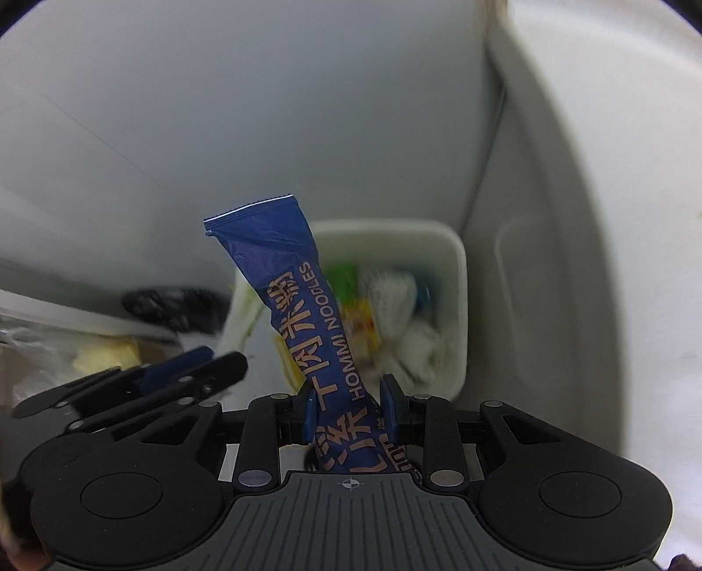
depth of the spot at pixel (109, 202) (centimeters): 31.9
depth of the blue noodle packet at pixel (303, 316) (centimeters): 13.1
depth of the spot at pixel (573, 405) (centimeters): 15.5
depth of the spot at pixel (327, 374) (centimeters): 12.4
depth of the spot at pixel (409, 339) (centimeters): 46.7
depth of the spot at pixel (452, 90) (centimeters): 20.0
